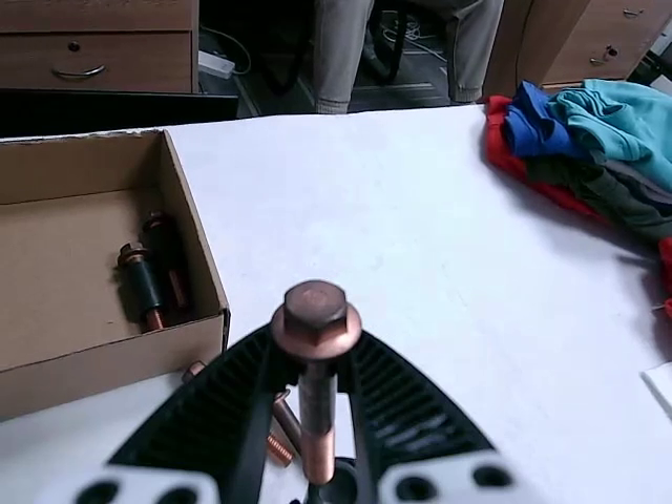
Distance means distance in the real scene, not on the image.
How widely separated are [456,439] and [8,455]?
24.4 cm

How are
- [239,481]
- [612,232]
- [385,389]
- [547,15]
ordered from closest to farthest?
[239,481]
[385,389]
[612,232]
[547,15]

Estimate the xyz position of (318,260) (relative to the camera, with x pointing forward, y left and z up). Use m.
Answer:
(0.355, 0.013, -0.008)

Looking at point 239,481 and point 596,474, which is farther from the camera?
point 596,474

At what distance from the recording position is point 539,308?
14.62 inches

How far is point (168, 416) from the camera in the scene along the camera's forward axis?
9.5 centimetres

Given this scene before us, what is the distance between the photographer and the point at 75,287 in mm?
296

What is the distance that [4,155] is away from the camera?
0.969 feet

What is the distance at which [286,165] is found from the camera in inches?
16.22

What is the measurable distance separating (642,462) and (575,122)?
0.280 metres

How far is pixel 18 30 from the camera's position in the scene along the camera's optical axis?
3.059 feet

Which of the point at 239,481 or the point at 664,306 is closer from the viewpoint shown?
the point at 239,481

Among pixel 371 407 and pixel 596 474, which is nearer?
pixel 371 407

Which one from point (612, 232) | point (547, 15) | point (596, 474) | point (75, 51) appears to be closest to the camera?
point (596, 474)

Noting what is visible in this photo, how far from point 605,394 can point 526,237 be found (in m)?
0.144

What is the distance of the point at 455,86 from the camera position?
5.497ft

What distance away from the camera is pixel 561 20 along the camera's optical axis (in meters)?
1.627

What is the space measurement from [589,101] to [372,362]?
452 millimetres

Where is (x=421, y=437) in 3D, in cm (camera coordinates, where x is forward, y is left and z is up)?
(9.0, -1.6, -3.5)

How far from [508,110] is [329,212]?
256mm

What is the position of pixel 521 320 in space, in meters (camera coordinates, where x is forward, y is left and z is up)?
(0.359, -0.140, -0.053)

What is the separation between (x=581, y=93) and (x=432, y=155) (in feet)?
0.521

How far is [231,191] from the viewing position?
0.380m
